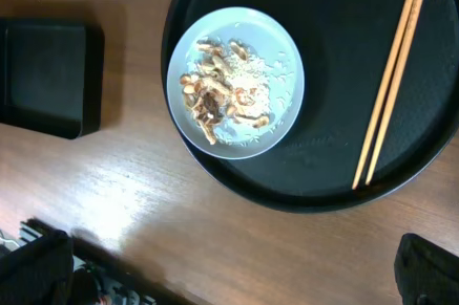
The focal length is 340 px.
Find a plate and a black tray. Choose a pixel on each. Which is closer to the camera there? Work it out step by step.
Plate: pixel (241, 25), depth: about 42.8 cm
Black tray: pixel (42, 52), depth: about 59.8 cm
Compare the depths: 42.8 < 59.8
Closer to the camera: plate
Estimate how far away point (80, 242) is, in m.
0.597
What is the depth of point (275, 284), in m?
0.442
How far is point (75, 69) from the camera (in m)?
0.566
